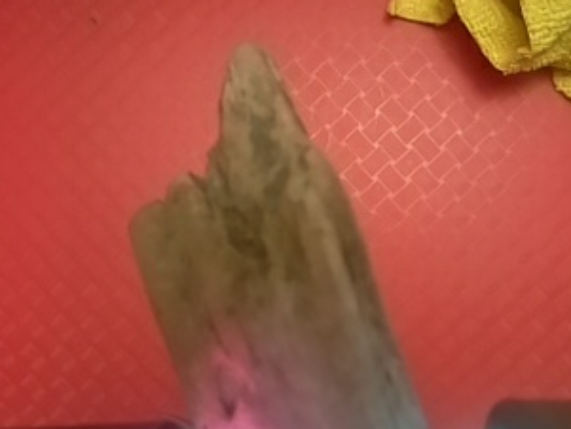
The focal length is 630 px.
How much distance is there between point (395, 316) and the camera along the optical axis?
218mm

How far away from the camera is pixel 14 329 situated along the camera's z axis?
0.749 ft

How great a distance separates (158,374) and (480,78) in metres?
0.155

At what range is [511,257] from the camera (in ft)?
0.706

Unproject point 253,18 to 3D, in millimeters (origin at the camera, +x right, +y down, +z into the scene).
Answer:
(-12, -69, 222)

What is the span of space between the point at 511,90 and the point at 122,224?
145 mm

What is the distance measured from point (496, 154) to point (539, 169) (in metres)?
0.016

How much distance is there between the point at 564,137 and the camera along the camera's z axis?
0.214 m

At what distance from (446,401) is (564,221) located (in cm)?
7.6

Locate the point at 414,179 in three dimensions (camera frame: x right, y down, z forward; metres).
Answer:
(0.045, -0.012, 0.218)

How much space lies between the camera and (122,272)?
225 mm

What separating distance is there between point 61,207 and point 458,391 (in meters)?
0.156

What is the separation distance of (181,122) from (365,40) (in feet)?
0.232

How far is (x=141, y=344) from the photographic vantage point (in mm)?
225

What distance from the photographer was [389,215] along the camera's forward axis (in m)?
0.218

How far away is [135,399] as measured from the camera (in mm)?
225

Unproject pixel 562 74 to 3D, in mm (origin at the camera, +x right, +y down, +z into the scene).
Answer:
(95, -48, 210)

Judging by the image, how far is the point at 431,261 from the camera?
0.217 metres
